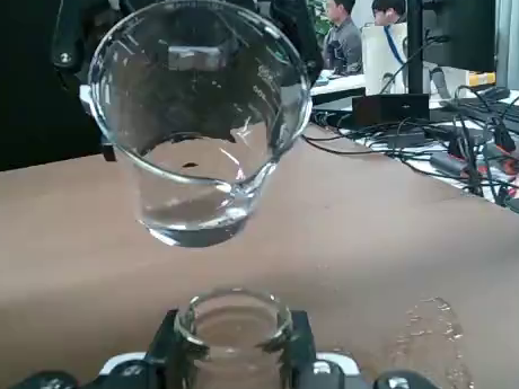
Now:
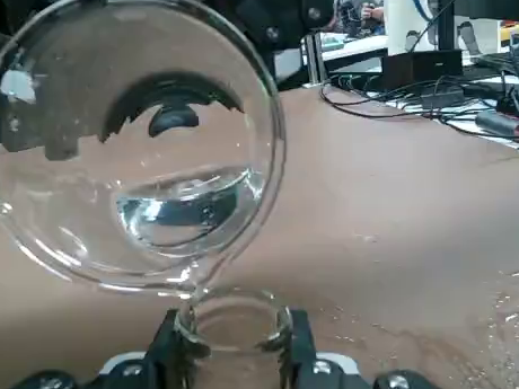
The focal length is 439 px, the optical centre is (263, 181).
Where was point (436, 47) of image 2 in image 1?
[406, 90]
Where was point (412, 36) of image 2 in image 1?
[387, 78]
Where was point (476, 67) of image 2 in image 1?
[443, 110]
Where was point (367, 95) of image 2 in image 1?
[339, 132]
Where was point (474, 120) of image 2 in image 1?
[429, 160]
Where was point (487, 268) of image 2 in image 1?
[411, 295]
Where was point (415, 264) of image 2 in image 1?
[350, 289]
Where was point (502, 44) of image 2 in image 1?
[471, 90]
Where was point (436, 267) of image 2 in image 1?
[367, 293]
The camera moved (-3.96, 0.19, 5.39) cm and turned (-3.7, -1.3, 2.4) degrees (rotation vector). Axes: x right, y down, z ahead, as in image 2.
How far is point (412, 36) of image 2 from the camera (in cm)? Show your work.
Match in image 1: (387, 78)
Lens distortion: small
Without the rotation = (387, 78) rotated by (3.7, 1.3, -2.4) degrees = (395, 41)
Disparity in x = 395 − 412 = -17 px
Pixels from centre = 395 − 263 = 132 px
Depth = (focal length × move right − pixels from centre × move ahead) / disparity = (439 × (-3.96) − 132 × 5.39) / (-17) = (-1738.44 − 711.48) / (-17) = -2449.92 / (-17) = 144.1 cm
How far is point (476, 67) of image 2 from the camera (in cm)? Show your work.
Match in image 1: (443, 110)
Lens distortion: small
Without the rotation = (443, 110) rotated by (3.7, 1.3, -2.4) degrees = (453, 72)
Disparity in x = 453 − 476 = -23 px
Pixels from centre = 453 − 263 = 190 px
Depth = (focal length × move right − pixels from centre × move ahead) / disparity = (439 × (-3.96) − 190 × 5.39) / (-23) = (-1738.44 − 1024.1) / (-23) = -2762.54 / (-23) = 120.1 cm
